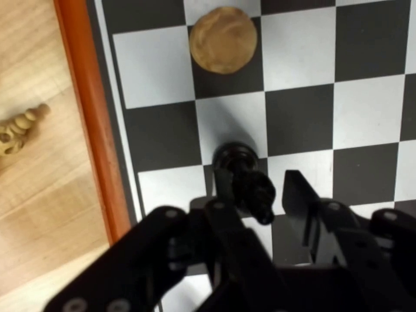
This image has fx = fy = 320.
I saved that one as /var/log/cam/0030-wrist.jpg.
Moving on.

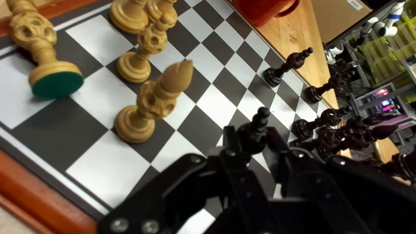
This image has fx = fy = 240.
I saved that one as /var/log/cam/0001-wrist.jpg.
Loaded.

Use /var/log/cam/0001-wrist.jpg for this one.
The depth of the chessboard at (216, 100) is 9.8 inches.
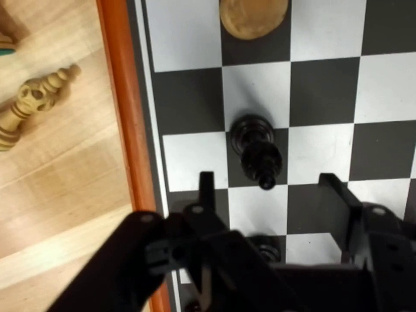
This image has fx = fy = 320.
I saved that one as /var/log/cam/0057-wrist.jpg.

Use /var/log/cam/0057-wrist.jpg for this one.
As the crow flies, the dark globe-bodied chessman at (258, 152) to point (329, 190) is 1.6 inches.
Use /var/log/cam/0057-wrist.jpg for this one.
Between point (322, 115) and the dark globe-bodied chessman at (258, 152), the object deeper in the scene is point (322, 115).
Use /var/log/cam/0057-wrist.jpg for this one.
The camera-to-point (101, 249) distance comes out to 3.9 inches.
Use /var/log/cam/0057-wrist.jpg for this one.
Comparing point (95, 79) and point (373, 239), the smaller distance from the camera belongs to point (373, 239).
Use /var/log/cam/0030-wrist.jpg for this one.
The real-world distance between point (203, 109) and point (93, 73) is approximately 2.6 inches.
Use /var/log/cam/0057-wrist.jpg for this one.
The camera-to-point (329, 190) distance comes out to 6.1 inches.
